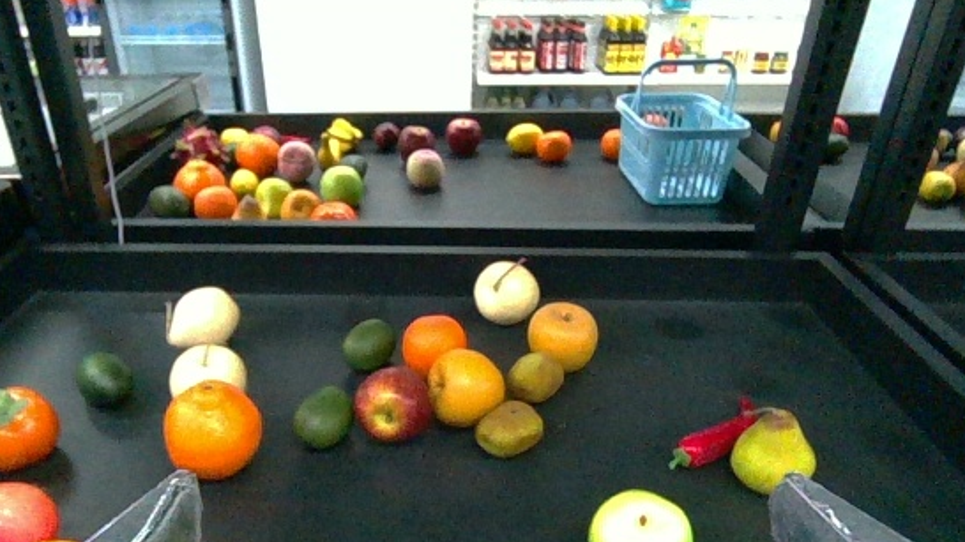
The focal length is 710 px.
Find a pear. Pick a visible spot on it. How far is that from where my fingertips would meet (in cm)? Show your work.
Where the fingertips would meet: pixel (477, 499), depth ≈ 10.0 cm
Pear: pixel (773, 449), depth ≈ 65.6 cm
Ahead = object depth - fingertip depth = 65.6 - 10.0 = 55.6 cm
Right of the fingertips ≈ 32.1 cm
Down from the fingertips ≈ 7.9 cm
Distance = √(ahead² + right² + down²) = √(55.6² + 32.1² + 7.9²) = 64.7 cm
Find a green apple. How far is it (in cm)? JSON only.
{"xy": [640, 535], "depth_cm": 56.4}
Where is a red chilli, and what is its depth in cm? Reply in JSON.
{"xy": [702, 447], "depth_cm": 71.1}
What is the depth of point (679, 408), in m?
0.804
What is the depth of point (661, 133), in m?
1.302
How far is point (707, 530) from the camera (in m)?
0.644
